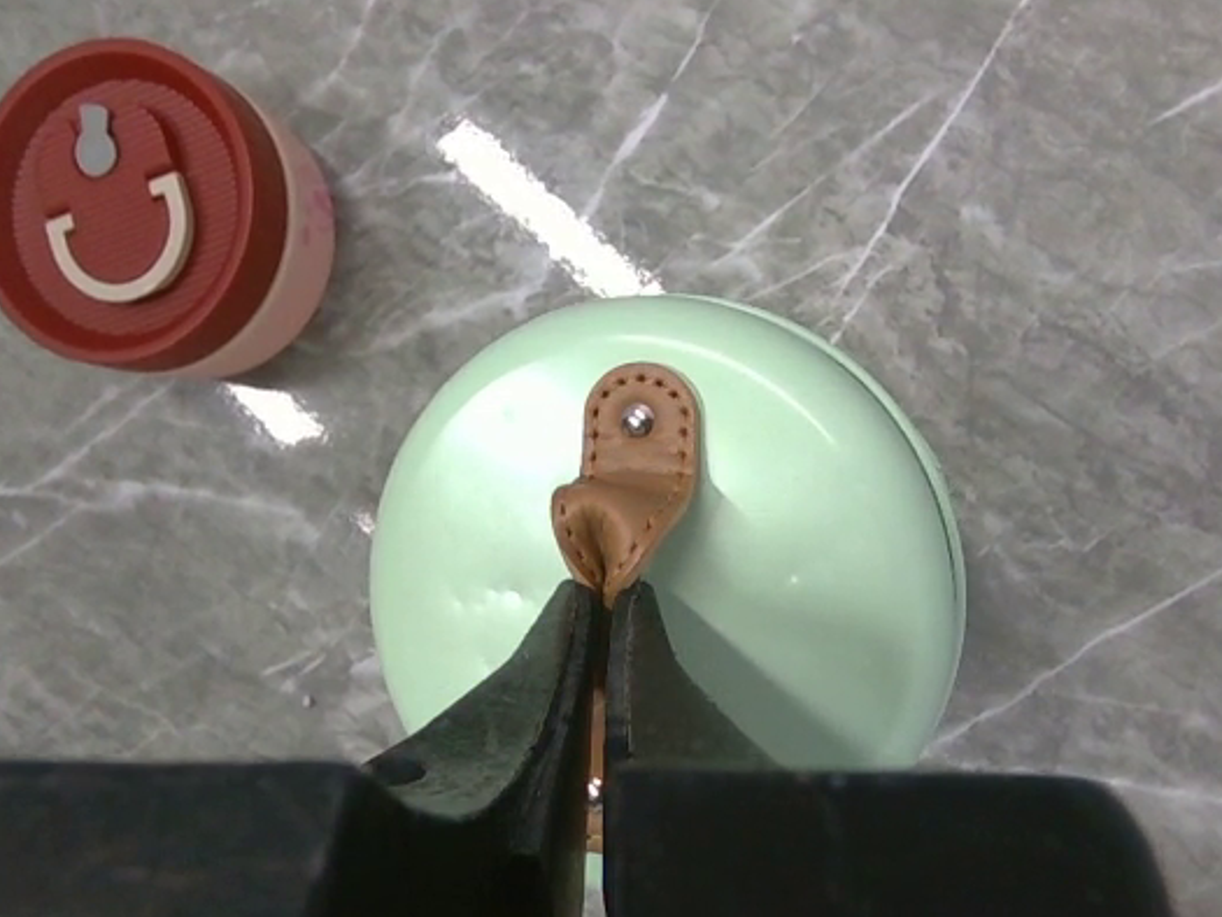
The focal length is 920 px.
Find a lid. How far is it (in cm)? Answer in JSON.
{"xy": [126, 178], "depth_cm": 32.1}
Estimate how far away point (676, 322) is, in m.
0.150
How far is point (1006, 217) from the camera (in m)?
0.332
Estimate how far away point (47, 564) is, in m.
0.402
